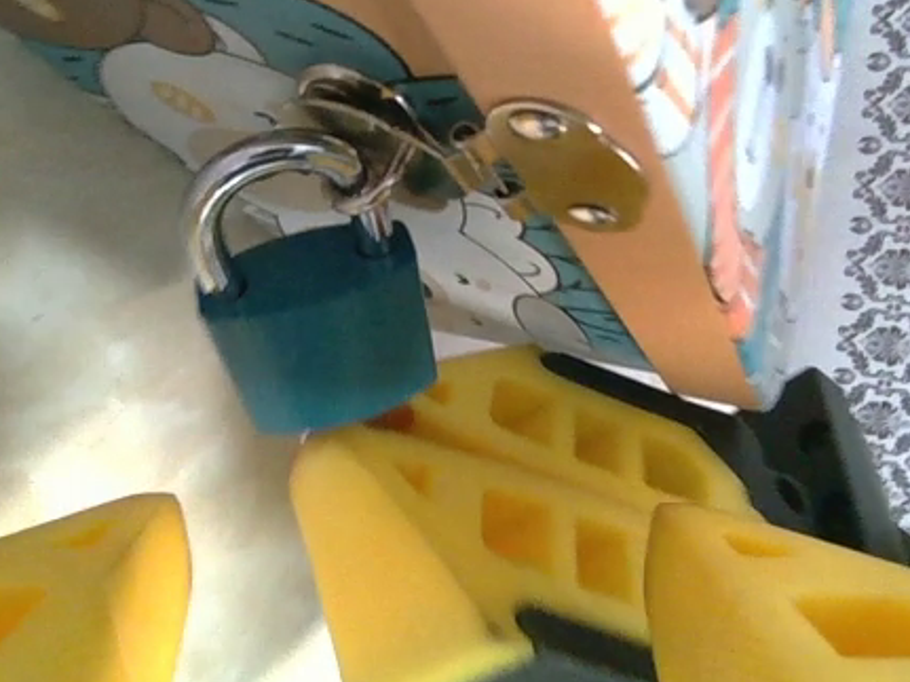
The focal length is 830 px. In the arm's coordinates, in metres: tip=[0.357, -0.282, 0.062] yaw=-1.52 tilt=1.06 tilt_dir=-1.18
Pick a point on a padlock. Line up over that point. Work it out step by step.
Padlock: pixel (315, 328)
Where the gripper would land: (134, 453)
Error right in the image ≈ -0.006 m, ignoring height (the point only appears right of the landing spot because of the viewpoint)
Error up in the image ≈ 0.024 m
Image right, in the arm's axes = (cos(yaw), sin(yaw)) = (cos(-1.52), sin(-1.52)) = (0.051, -0.999)
Image up, in the arm's axes = (-sin(yaw), cos(yaw)) = (0.999, 0.051)
Move = error right × image right + error up × image up = -0.006 × (0.051, -0.999) + 0.024 × (0.999, 0.051) = (0.024, 0.007) m
Target = tip + move = (0.357, -0.282) + (0.024, 0.007) = (0.381, -0.275) m
Distance to move = √(0.024² + 0.007²) = 0.025 m
Already lined up (within 0.02 m)? 0.025 ≥ 0.02, so no
